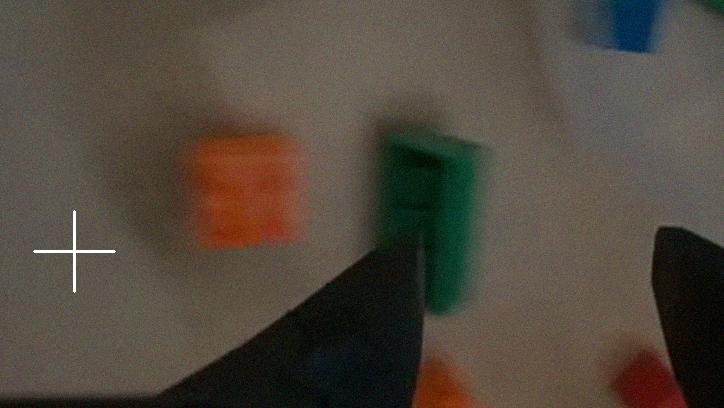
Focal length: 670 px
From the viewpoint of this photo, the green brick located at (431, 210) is 237 mm away.
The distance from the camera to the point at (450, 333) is 294 mm.
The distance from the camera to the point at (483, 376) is 310 mm.
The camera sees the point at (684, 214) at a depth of 303 mm.
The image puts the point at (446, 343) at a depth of 295 mm.
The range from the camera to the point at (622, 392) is 332 mm.
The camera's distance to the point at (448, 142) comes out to 230 mm.
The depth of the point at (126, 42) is 214 mm.
